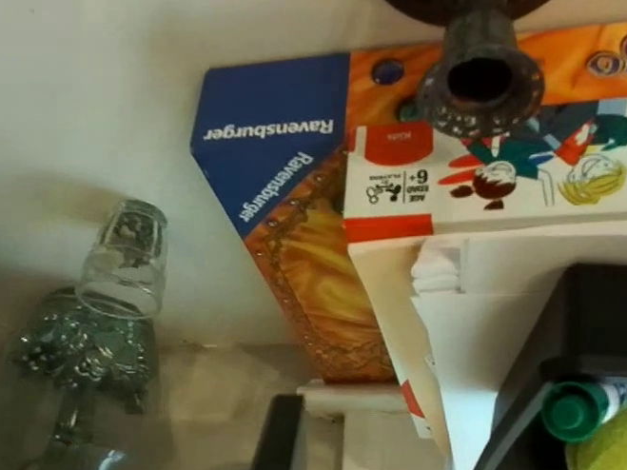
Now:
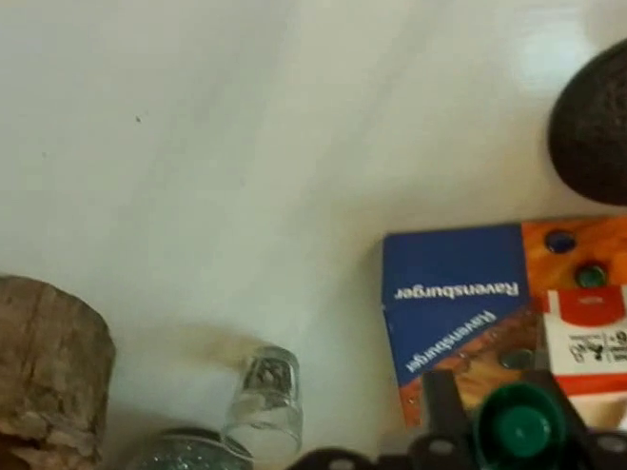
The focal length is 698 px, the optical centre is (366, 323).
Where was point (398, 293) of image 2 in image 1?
[207, 134]
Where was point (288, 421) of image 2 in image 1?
[150, 279]
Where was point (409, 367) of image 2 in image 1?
[243, 217]
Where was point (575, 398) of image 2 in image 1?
[365, 245]
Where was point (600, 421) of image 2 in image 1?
[402, 269]
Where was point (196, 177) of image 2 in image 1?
out of view
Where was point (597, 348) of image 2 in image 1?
[395, 189]
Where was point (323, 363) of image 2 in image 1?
[191, 218]
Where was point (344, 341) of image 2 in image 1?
[205, 193]
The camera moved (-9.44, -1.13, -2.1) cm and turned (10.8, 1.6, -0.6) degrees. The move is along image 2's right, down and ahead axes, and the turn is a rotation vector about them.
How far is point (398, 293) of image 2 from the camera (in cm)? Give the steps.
In image 1: (207, 134)
Lens distortion: small
Corrected for the turn = (207, 134) rotated by (-10.8, -1.6, 0.6) degrees = (193, 267)
Shift in x = 193 - 398 = -205 px
Pixels from centre = 193 - 366 = -173 px
Depth = (focal length · move right - pixels from centre · move ahead) / shift = (698 · (-9.44) - (-173) · (-2.1)) / (-205) = (-6589.12 - 363.3) / (-205) = -6952.42 / (-205) = 33.9 cm
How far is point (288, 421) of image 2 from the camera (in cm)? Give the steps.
In image 1: (150, 279)
Lens distortion: small
Corrected for the turn = (150, 279) rotated by (-10.8, -1.6, 0.6) degrees = (127, 409)
Shift in x = 127 - 288 = -161 px
Pixels from centre = 127 - 366 = -239 px
Depth = (focal length · move right - pixels from centre · move ahead) / shift = (698 · (-9.44) - (-239) · (-2.1)) / (-161) = (-6589.12 - 501.9) / (-161) = -7091.02 / (-161) = 44.0 cm
